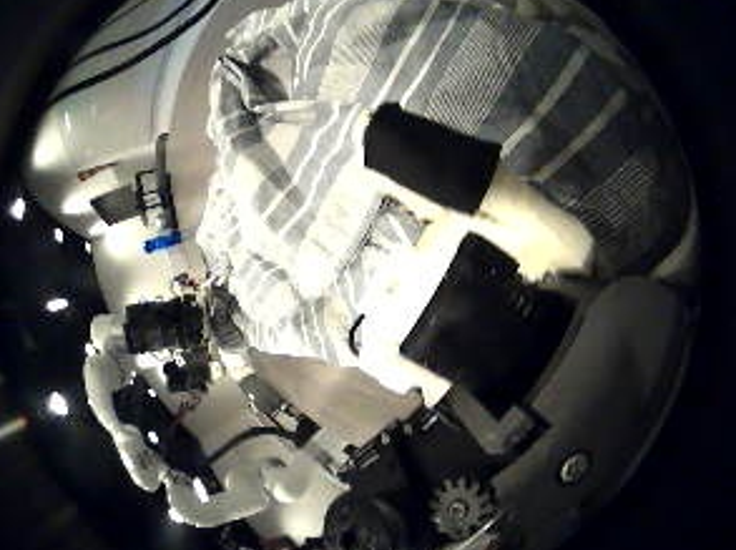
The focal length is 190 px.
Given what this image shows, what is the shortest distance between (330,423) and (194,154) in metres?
0.64

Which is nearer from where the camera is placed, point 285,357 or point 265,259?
point 265,259

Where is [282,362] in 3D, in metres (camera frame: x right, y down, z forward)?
(-0.157, 0.169, 0.320)

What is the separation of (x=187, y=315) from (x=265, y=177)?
312 millimetres

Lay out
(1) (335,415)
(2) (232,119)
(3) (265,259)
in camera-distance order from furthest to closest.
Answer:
(1) (335,415) → (3) (265,259) → (2) (232,119)

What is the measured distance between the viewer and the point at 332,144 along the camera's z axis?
81mm

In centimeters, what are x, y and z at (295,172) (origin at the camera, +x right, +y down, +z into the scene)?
(-4.0, -5.7, 9.2)

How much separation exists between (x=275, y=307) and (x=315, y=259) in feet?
0.21

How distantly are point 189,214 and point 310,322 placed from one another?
614 millimetres

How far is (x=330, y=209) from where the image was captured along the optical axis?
0.291ft

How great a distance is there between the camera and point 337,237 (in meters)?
0.09

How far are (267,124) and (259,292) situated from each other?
0.400 feet

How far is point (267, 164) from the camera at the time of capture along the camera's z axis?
0.08m

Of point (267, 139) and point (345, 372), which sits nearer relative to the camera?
point (267, 139)

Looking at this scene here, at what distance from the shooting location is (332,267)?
97 mm

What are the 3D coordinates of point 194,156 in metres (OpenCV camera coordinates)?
(-0.375, -0.253, 0.261)

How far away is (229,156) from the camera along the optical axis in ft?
0.25

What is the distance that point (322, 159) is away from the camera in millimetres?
85

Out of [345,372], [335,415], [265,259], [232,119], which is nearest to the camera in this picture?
[232,119]

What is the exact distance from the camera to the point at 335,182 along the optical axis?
0.08m

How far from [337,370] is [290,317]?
0.11 meters

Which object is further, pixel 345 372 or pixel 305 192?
pixel 345 372

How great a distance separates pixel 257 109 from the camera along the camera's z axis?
2.78 inches
